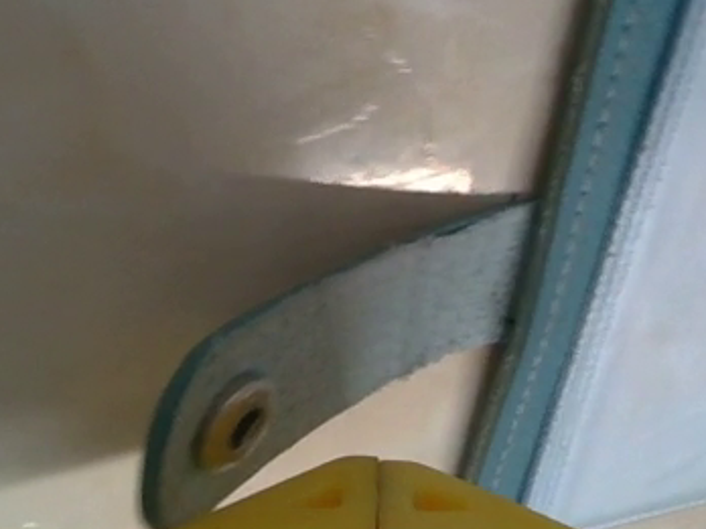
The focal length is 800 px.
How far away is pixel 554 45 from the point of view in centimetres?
9.1

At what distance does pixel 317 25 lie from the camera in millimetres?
79

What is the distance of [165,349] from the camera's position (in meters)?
0.09

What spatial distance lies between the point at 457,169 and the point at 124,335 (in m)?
0.04

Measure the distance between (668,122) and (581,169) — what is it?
1.2 centimetres

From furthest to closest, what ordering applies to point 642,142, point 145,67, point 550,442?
1. point 550,442
2. point 642,142
3. point 145,67

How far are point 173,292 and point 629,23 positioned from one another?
0.196ft

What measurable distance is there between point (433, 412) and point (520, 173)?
3.8 centimetres

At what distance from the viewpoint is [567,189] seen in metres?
0.10

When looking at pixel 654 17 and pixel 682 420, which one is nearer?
pixel 654 17

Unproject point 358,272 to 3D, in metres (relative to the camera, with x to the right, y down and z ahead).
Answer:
(0.001, 0.001, 0.096)

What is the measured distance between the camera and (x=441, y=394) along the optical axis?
11.6cm

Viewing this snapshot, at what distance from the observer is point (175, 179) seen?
3.24 inches

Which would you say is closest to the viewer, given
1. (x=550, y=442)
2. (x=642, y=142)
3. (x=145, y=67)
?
(x=145, y=67)

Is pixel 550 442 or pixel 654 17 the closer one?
pixel 654 17

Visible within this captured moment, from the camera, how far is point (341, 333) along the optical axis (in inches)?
3.87

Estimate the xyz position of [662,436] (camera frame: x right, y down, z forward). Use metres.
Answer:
(0.050, 0.028, 0.129)

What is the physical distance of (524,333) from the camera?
0.11 metres

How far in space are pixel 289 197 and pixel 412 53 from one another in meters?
0.02

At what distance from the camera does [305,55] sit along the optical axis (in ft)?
0.26

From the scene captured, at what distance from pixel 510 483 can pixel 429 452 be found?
14mm

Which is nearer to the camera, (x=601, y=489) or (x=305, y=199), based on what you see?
(x=305, y=199)

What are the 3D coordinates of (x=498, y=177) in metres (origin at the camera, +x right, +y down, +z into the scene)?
(0.018, -0.011, 0.099)
